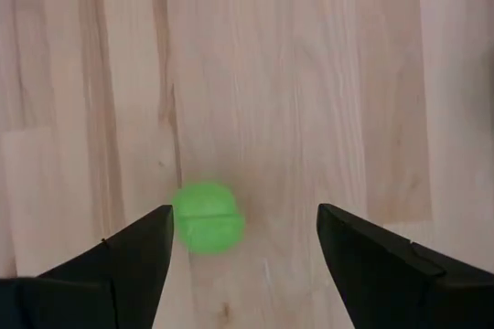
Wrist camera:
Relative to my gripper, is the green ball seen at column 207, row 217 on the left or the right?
left

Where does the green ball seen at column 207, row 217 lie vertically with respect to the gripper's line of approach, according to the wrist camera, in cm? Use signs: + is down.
+4

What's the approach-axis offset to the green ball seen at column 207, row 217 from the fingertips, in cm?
7

